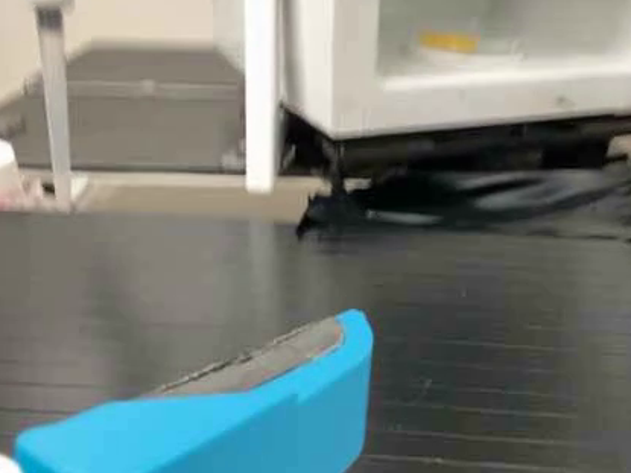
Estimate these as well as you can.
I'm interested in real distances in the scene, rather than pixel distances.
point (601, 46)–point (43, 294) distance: 48.7 centimeters
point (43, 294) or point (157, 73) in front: point (43, 294)
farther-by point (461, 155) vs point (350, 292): 14.3 centimeters
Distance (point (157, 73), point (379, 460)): 66.0 centimeters
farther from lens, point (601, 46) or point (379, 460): point (601, 46)
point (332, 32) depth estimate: 44.0 centimeters
